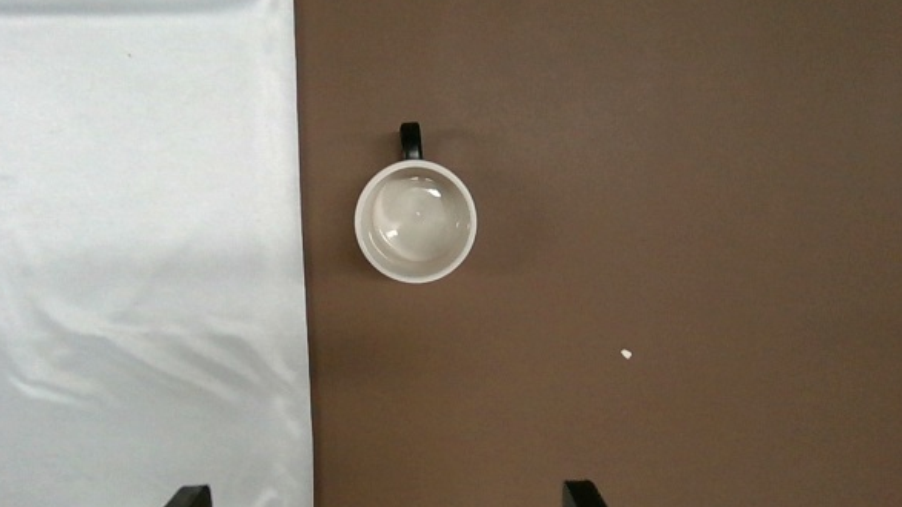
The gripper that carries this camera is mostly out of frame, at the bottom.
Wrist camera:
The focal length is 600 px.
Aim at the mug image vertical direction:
Up
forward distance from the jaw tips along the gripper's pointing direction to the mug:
38.8 centimeters
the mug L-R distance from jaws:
0.4 centimeters to the right
